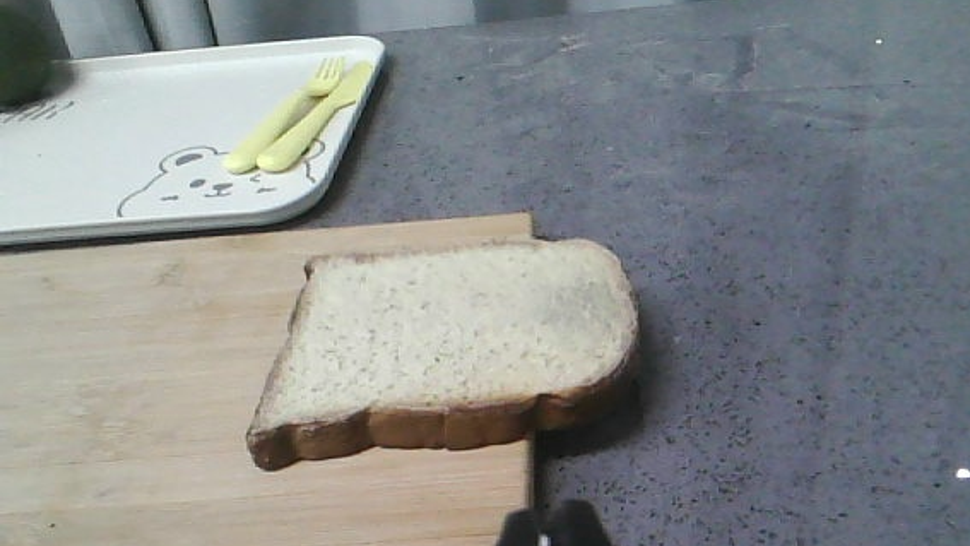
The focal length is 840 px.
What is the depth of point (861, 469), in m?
0.289
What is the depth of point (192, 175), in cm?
52.0
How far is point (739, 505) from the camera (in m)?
0.283
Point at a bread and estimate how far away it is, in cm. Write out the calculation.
Location: (469, 346)
Endpoints: (274, 365), (637, 326)
Size in pixels = sqrt((637 - 274)^2 + (365 - 326)^2) = 365 px
Physical size: about 13.6 cm
Distance from the camera = focal length * physical size / size in pixels = 840 * 13.6 / 365 = 31.3 cm
